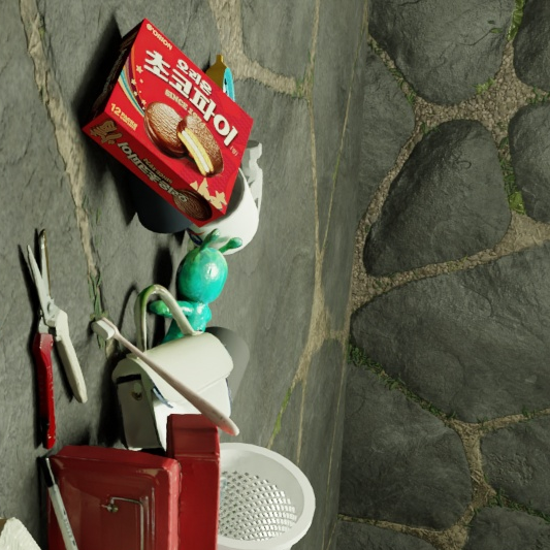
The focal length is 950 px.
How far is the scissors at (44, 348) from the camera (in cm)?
84.0
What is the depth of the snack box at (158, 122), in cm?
91.3
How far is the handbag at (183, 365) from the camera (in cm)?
104.8
